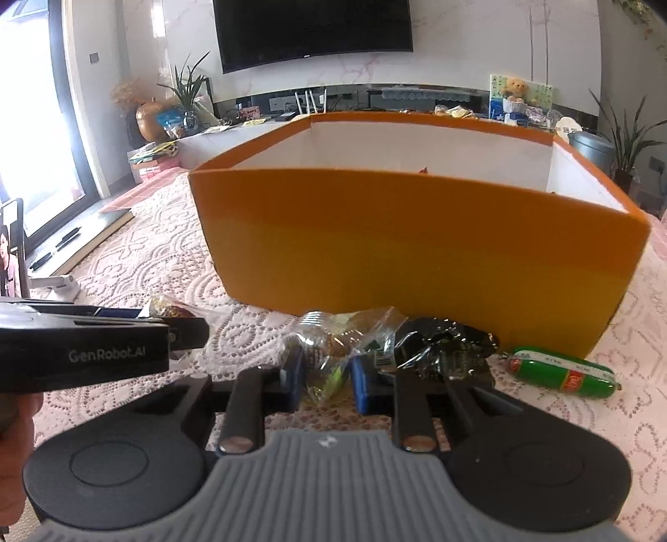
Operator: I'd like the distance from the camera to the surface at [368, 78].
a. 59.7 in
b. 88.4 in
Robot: a. 59.7 in
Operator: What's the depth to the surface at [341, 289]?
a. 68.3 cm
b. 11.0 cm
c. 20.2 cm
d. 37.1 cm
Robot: c. 20.2 cm
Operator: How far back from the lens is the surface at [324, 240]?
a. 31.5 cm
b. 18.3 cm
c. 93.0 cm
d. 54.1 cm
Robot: b. 18.3 cm
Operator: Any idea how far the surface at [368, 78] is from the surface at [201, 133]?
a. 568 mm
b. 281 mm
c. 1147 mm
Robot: c. 1147 mm
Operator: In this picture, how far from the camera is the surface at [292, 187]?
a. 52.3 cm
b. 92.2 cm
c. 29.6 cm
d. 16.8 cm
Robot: d. 16.8 cm
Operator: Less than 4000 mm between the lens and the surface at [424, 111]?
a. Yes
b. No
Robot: a. Yes
